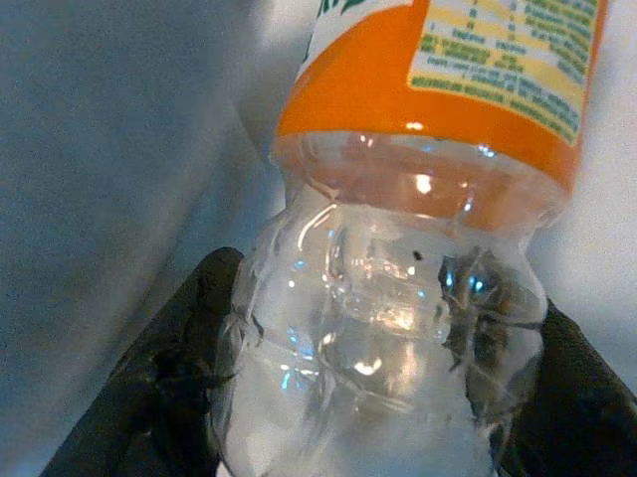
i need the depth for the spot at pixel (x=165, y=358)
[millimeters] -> About 64 mm.
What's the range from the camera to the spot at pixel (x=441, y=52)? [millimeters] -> About 62 mm from the camera.
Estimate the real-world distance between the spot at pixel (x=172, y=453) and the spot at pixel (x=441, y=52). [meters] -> They're about 0.075 m apart.
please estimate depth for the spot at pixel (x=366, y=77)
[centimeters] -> Roughly 6.4 cm from the viewpoint.
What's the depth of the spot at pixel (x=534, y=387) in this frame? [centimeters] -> About 7.0 cm.
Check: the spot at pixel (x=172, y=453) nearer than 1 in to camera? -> no
